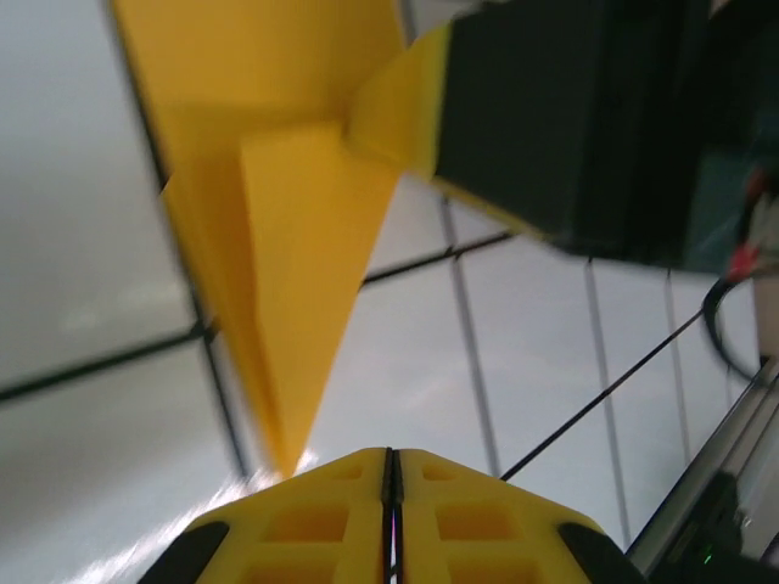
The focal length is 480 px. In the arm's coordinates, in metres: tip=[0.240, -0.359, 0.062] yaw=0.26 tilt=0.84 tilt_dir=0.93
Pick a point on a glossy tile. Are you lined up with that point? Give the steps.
Glossy tile: pixel (115, 459)
Where the gripper would land if lowered vertically: (264, 419)
Offset right in the picture ≈ -0.037 m
Offset up in the picture ≈ -0.004 m
Picture right, in the arm's axes = (cos(yaw), sin(yaw)) = (cos(0.26), sin(0.26)) = (0.966, 0.257)
Picture up, in the arm's axes = (-sin(yaw), cos(yaw)) = (-0.257, 0.966)
Move = offset right · picture right + offset up · picture up = -0.037 · (0.966, 0.257) + (-0.004) · (-0.257, 0.966) = (-0.035, -0.013) m
Goal = tip + move = (0.240, -0.359) + (-0.035, -0.013) = (0.205, -0.372) m
Distance to move = √((-0.035)² + (-0.013)²) = 0.037 m
Lined up (within 0.02 m)? 0.037 ≥ 0.02, so no
